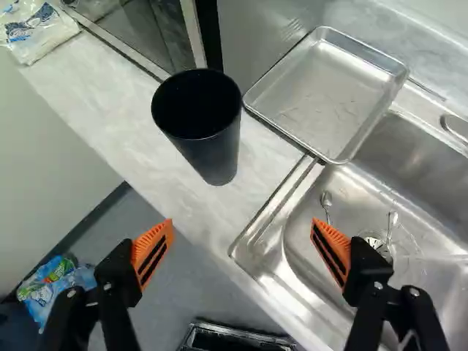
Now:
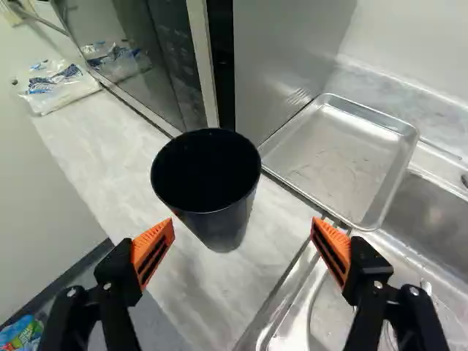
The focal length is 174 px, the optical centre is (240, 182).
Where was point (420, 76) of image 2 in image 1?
[418, 8]
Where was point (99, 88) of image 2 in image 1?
[79, 29]
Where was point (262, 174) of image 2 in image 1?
[251, 116]
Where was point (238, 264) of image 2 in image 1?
[231, 193]
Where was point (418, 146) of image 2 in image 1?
[405, 86]
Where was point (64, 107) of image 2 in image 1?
[48, 54]
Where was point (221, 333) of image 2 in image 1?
[220, 239]
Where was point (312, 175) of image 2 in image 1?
[299, 117]
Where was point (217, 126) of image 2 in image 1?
[205, 66]
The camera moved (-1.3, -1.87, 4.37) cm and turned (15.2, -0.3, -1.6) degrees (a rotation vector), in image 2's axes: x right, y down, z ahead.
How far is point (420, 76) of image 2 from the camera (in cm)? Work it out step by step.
In image 1: (418, 8)
Lens distortion: too large to triangulate
Depth by eye ≈ 35.9 cm
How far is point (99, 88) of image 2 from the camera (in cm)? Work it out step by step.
In image 1: (79, 29)
Lens distortion: too large to triangulate
Depth by eye ≈ 48.9 cm
